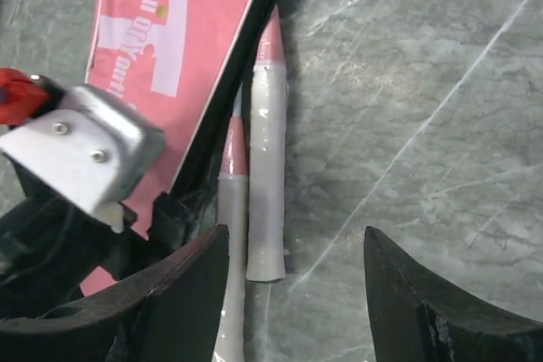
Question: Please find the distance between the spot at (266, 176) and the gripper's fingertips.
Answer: around 170 mm

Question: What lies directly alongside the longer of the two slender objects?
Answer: Another slender, whitish object with a pinkish-red end lies next to it.

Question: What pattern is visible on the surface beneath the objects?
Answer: The surface has a grey marbled pattern with pale veins.

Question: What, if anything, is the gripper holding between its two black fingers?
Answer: Nothing

